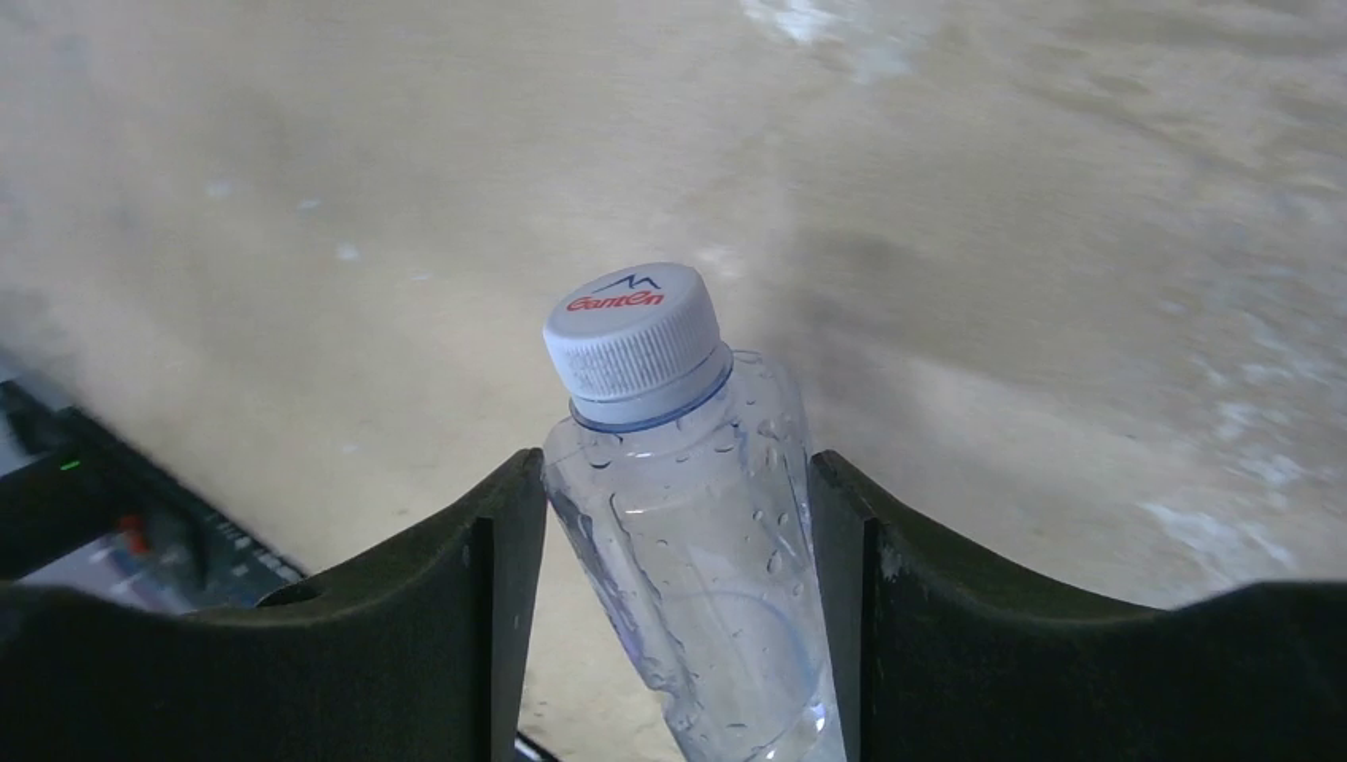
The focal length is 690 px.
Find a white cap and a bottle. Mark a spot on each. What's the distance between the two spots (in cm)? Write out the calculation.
White cap: pixel (637, 350), depth ~ 11.4 cm
Bottle: pixel (675, 453), depth ~ 12.2 cm
Difference in the image plane ~ 1.9 cm
Depth difference = 12.2 - 11.4 = 0.8 cm
Straight-line distance = sqrt(difference in the image plane**2 + depth difference**2) = sqrt(1.9**2 + 0.8**2) = 2.1 cm
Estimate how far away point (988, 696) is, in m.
0.060
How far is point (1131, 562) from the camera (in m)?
0.166
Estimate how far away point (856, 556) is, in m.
0.104
